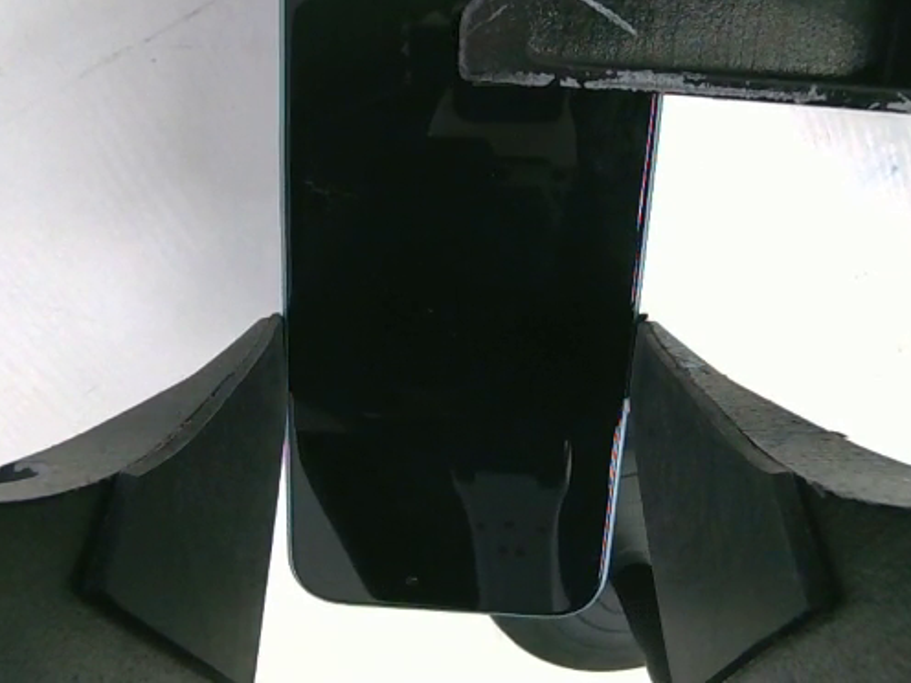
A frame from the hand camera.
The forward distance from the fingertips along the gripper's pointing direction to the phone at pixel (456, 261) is 0.7cm.
